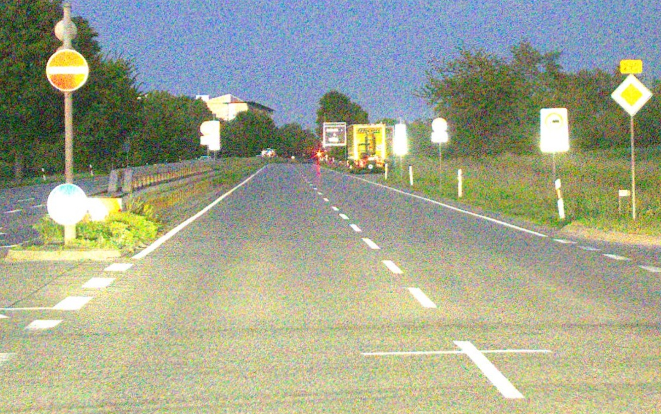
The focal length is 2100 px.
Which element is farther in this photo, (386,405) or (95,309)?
(95,309)

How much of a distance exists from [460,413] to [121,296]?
9.89 metres

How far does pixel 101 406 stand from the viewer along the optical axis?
12.7m

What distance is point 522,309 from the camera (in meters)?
20.7

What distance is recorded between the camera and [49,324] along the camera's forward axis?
736 inches

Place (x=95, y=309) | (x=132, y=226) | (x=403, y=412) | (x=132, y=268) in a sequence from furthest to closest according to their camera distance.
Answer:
(x=132, y=226)
(x=132, y=268)
(x=95, y=309)
(x=403, y=412)

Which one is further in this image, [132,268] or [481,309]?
[132,268]

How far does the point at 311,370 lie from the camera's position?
588 inches

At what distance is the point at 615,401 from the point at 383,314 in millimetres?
6908

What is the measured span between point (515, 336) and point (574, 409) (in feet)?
16.0

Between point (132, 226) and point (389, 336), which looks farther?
point (132, 226)

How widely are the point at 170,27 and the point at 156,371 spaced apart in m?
16.4

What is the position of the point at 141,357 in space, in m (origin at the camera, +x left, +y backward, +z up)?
(1.42, -15.73, -1.11)

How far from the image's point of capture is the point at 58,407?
1261 centimetres

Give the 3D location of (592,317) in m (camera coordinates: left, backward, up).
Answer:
(-2.48, -19.97, -1.04)

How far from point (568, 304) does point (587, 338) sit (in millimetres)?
3979

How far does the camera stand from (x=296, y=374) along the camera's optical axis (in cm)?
1473

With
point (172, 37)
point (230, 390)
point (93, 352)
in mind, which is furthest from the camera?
point (172, 37)

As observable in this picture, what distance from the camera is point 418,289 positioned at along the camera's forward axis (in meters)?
23.9

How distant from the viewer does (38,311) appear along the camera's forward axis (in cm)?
2004

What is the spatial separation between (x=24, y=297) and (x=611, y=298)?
6.30m

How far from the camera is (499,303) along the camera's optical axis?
71.5 feet

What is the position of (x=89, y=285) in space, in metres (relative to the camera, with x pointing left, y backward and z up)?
(2.70, -23.60, -0.87)
